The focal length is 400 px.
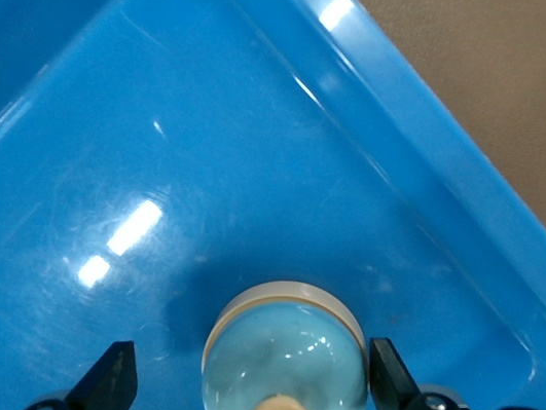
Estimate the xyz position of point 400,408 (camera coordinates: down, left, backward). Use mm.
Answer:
(58, -36, -113)

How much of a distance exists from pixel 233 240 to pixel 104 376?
0.063 metres

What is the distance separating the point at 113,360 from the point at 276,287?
0.202ft

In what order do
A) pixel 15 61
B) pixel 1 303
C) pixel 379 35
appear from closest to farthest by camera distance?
pixel 379 35 < pixel 15 61 < pixel 1 303

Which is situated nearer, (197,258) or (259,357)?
(259,357)

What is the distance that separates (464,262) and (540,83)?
71 mm

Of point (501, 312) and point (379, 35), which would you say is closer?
point (379, 35)

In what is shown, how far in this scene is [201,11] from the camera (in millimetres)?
145

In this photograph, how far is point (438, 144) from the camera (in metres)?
0.118

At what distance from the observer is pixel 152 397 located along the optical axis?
170 mm

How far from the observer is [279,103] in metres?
0.147

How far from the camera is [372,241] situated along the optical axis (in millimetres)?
152

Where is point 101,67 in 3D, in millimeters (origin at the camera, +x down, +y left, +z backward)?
(-52, 65, -151)

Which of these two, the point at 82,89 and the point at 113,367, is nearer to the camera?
the point at 113,367

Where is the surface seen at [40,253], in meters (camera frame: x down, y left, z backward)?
(0.020, 0.095, -0.164)

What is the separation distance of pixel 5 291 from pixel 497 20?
0.220 metres

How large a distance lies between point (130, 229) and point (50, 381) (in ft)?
0.255

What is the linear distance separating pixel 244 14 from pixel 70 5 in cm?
6.1

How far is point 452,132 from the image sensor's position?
0.117m

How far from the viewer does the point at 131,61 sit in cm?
15.0

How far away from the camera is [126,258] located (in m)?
0.162

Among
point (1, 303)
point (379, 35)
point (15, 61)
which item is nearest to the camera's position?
point (379, 35)

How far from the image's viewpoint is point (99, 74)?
0.152m
